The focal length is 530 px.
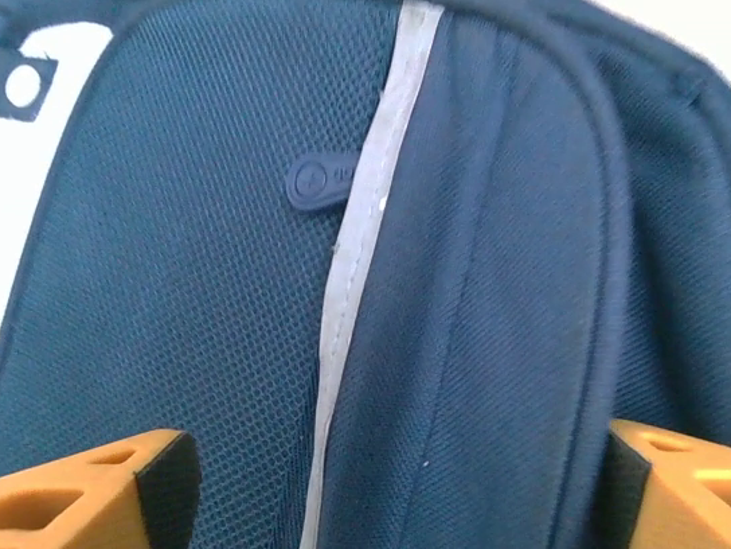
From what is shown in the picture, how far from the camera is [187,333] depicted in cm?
12.5

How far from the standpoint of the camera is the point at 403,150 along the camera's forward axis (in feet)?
0.359

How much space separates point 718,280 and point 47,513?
0.111m

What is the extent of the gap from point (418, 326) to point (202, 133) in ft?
0.242

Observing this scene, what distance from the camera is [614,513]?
0.268 ft

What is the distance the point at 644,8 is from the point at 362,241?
0.519 ft

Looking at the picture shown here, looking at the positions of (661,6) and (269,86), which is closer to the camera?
(269,86)

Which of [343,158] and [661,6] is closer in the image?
[343,158]

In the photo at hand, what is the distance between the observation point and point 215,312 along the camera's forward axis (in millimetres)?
122

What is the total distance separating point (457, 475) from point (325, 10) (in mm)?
105

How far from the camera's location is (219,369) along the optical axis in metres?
0.120

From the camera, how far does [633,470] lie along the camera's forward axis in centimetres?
7.5

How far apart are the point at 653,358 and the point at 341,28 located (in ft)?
0.317

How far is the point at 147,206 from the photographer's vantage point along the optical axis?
0.137 m

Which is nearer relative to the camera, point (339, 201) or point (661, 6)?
point (339, 201)

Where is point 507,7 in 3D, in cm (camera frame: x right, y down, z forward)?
(2.9, -5.5, 10.5)

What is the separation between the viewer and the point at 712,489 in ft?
0.229

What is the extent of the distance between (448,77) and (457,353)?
0.188 feet

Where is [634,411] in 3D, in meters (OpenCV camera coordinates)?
(0.050, 0.025, 0.097)

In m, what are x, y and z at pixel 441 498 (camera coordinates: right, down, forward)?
(0.014, 0.040, 0.096)

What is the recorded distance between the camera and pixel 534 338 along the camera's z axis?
0.091m
